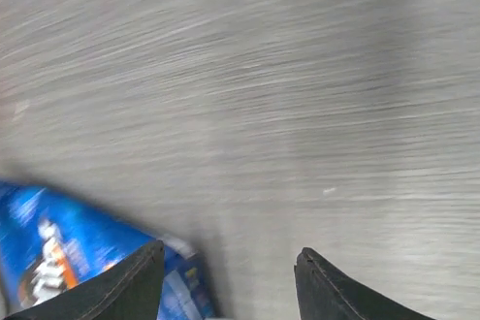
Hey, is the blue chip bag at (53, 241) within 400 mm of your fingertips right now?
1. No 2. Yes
2
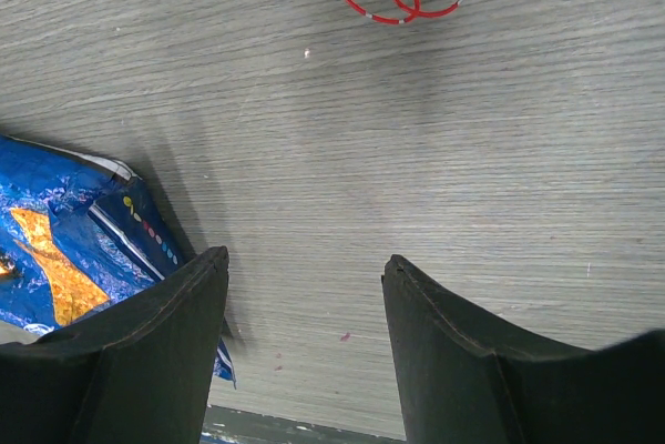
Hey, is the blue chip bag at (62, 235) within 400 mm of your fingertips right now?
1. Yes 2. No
1
